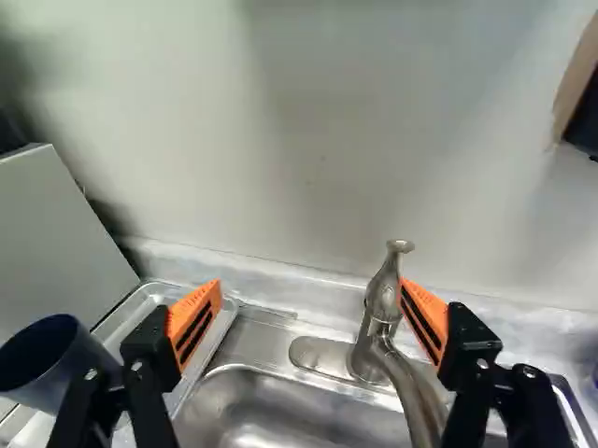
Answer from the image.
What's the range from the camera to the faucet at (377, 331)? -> About 26.9 cm.
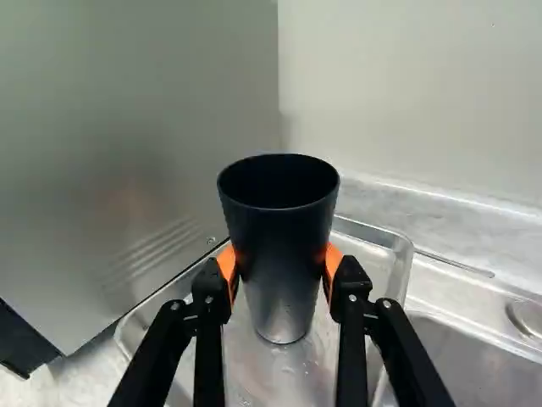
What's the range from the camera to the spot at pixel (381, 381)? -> About 15.8 cm.
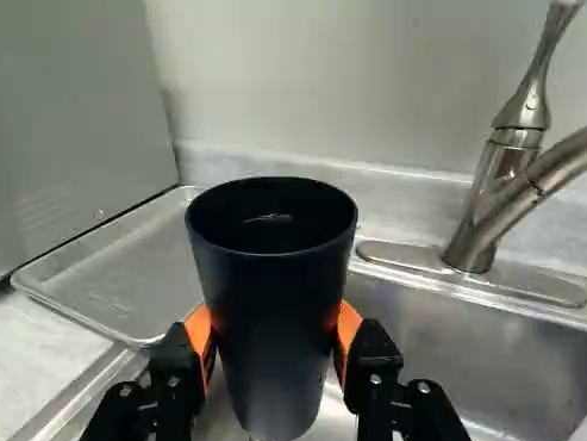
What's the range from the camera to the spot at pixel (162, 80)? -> About 54.0 cm.
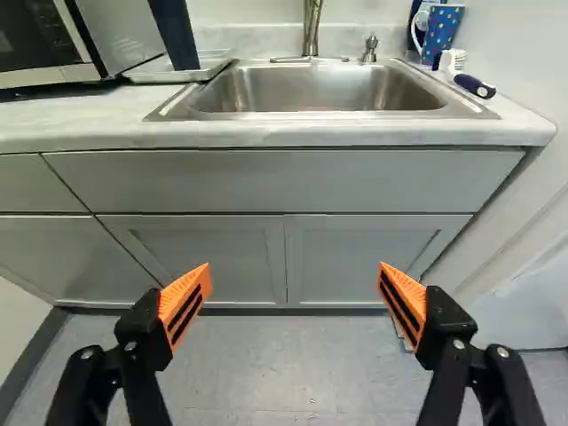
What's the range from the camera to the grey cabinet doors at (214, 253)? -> About 62.5 cm.
